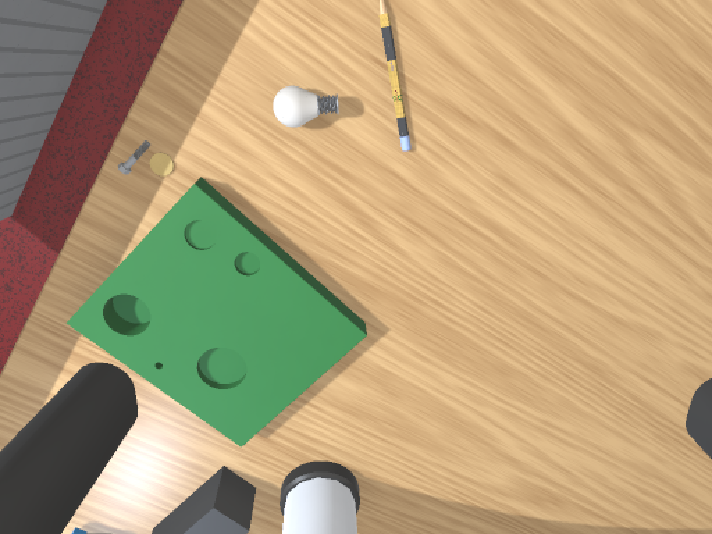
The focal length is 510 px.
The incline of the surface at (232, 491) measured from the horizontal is 90 deg.
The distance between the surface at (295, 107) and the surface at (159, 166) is 134 millimeters.
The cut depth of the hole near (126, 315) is 24 millimeters.
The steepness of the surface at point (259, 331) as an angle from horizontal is 0 deg.
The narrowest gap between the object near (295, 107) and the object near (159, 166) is 100 millimeters.
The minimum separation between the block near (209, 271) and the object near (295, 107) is 85 millimeters.
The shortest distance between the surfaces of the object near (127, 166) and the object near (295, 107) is 110 millimeters.
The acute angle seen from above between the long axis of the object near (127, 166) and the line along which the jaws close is 44 deg.
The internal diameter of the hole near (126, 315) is 42 millimeters.
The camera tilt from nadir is 22 deg.
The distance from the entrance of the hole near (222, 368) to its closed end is 9 millimeters.
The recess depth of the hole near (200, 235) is 4 millimeters.
